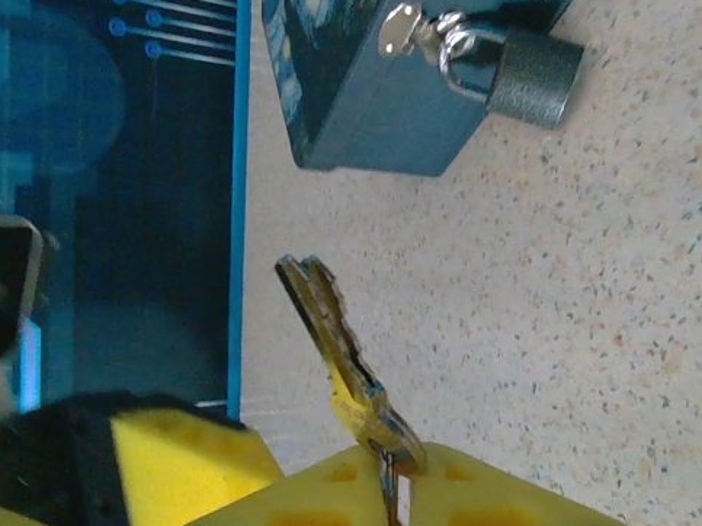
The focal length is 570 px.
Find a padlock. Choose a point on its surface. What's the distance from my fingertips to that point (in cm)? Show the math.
Where the fingertips would meet: at (400, 475), depth ≈ 9.3 cm
Padlock: at (529, 90), depth ≈ 20.8 cm
Ahead = object depth - fingertip depth = 20.8 - 9.3 = 11.5 cm
Right of the fingertips ≈ 4.9 cm
Down from the fingertips ≈ -9.8 cm
Straight-line distance = √(ahead² + right² + down²) = √(11.5² + 4.9² + (-9.8)²) = 15.9 cm
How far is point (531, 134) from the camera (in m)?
0.234
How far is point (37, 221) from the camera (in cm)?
62.2
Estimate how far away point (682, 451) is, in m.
0.173
